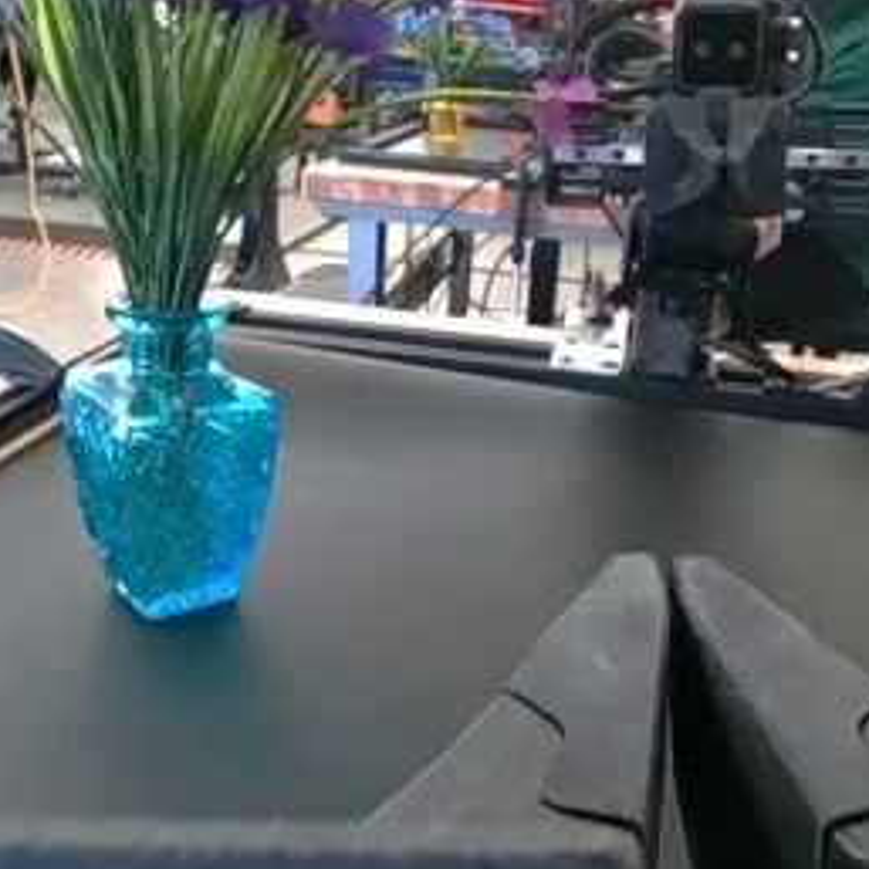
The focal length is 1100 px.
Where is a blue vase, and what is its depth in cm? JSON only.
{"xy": [170, 424], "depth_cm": 42.1}
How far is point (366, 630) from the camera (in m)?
0.449
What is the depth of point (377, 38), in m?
0.409
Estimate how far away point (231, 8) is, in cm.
38.0
